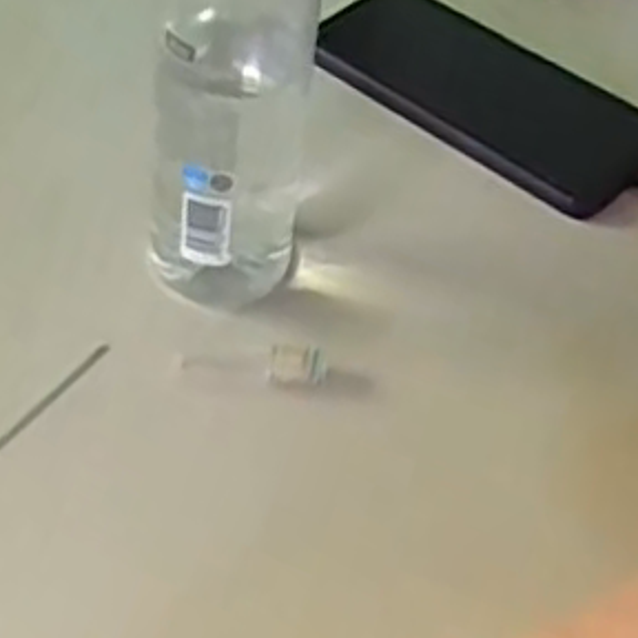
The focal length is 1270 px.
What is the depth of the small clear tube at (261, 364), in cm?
46.7
